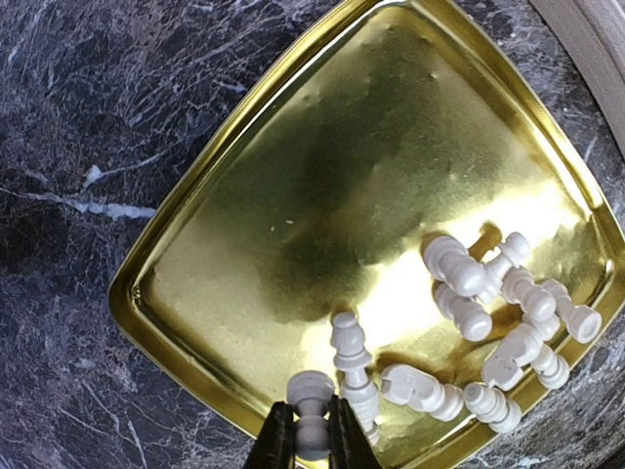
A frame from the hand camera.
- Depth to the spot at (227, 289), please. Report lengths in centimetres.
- roughly 12.6 cm
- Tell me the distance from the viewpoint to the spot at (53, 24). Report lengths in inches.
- roughly 4.2 in
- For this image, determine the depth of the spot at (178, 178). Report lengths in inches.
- roughly 4.7 in
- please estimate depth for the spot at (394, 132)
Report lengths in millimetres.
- roughly 110 mm
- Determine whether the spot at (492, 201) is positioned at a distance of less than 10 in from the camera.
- yes
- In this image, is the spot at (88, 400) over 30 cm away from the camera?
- no
